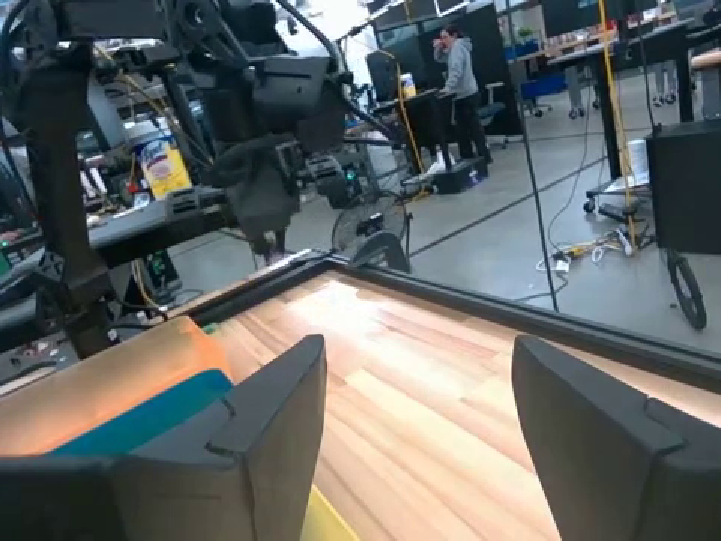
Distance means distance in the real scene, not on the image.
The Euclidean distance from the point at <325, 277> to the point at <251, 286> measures 12.8cm.
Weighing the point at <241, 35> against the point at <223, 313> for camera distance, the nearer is the point at <241, 35>.
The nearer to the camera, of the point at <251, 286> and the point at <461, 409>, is the point at <461, 409>.
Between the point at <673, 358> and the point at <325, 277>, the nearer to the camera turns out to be the point at <673, 358>.
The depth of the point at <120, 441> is 39.9cm.
